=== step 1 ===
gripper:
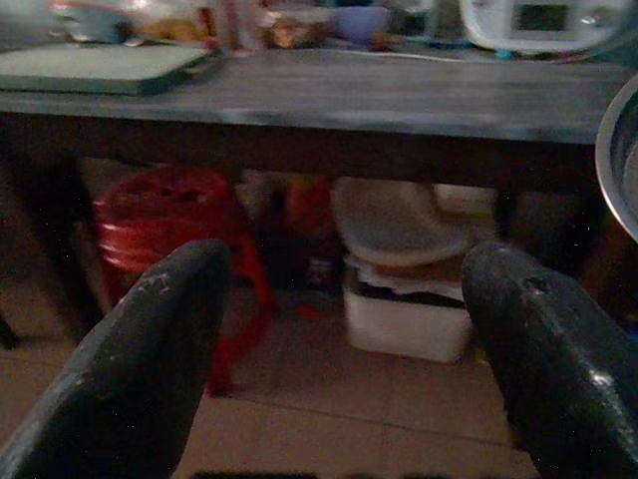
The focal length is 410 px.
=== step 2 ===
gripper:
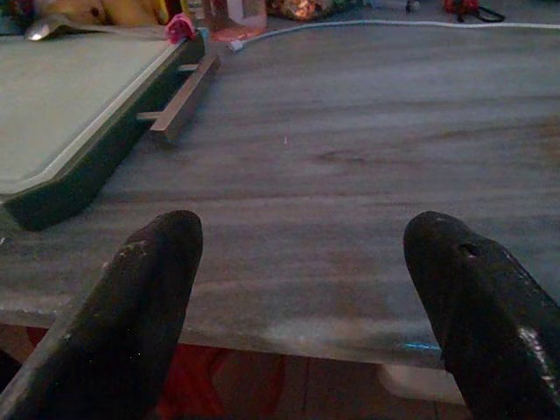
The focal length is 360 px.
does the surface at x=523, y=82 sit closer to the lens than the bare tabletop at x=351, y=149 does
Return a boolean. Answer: false
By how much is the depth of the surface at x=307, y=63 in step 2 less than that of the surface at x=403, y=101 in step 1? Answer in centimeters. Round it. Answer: 16 centimeters
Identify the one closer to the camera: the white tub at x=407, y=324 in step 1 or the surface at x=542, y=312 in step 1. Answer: the surface at x=542, y=312 in step 1
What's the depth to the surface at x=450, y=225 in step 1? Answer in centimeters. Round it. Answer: around 95 centimeters
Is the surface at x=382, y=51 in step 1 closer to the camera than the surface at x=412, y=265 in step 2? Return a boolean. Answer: false
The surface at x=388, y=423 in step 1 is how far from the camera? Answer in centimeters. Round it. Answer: around 88 centimeters
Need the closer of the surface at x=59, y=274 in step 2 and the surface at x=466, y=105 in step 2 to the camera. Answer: the surface at x=59, y=274 in step 2
